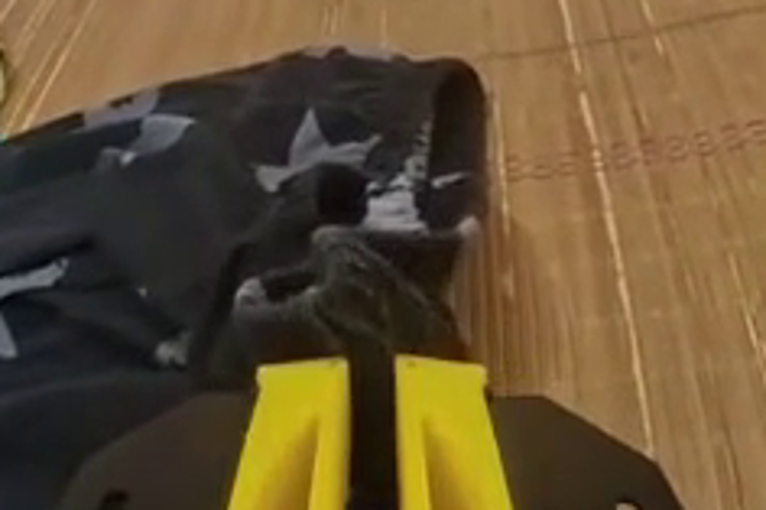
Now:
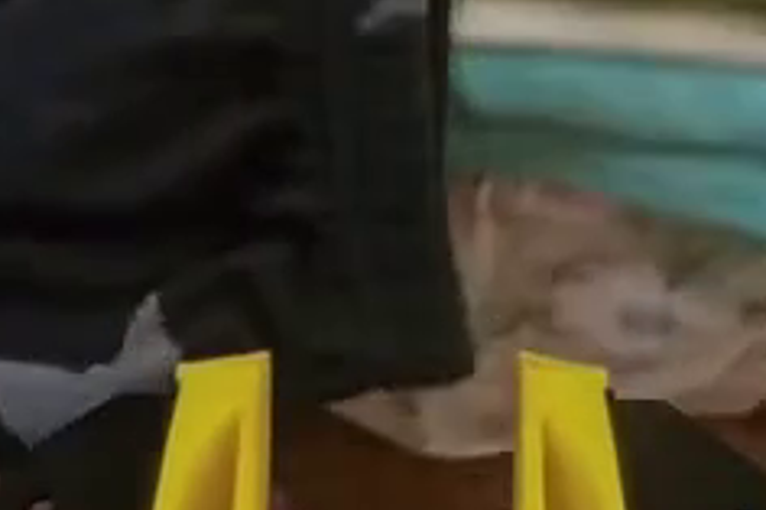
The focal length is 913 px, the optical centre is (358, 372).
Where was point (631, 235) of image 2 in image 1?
out of view
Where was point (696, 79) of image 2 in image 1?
out of view
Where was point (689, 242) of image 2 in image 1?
out of view
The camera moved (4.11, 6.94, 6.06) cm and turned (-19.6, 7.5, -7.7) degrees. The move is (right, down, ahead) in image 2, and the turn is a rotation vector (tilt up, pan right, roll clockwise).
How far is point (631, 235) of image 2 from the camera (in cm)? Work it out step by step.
In image 1: out of view, so can't triangulate
Depth by eye: about 25.4 cm
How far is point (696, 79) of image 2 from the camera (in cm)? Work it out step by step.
In image 1: out of view, so can't triangulate
Depth by eye: about 19.9 cm
